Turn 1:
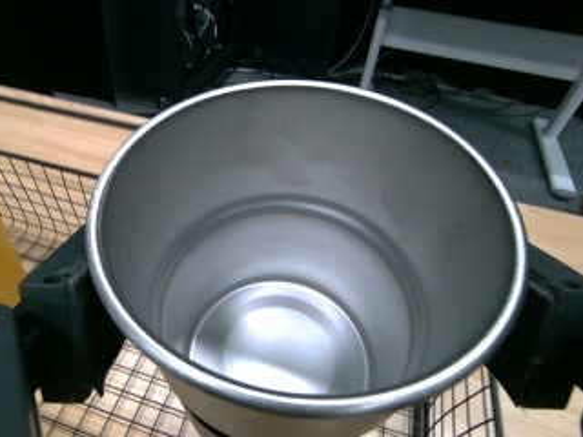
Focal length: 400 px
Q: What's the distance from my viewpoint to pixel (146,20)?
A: 4.3 ft
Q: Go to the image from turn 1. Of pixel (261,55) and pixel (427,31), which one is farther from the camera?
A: pixel (261,55)
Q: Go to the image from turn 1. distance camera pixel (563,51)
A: 4.6 ft
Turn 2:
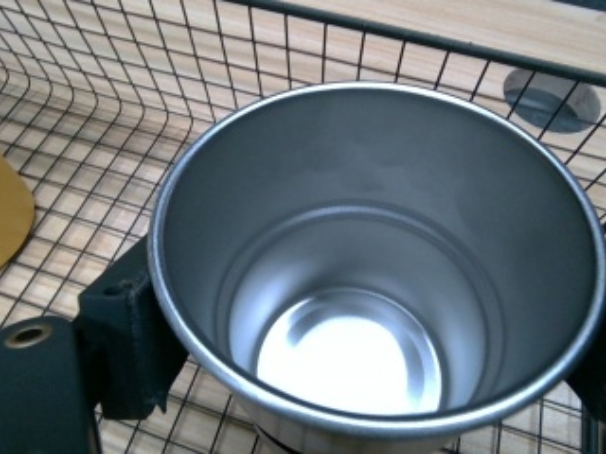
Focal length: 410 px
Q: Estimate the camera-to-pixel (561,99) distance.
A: 0.7 ft
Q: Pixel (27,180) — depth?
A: 0.6 ft
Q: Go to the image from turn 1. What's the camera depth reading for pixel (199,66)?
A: 5.2 ft
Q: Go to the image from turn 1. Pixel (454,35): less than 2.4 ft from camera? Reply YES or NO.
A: NO
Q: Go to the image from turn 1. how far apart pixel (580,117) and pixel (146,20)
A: 5.8 ft
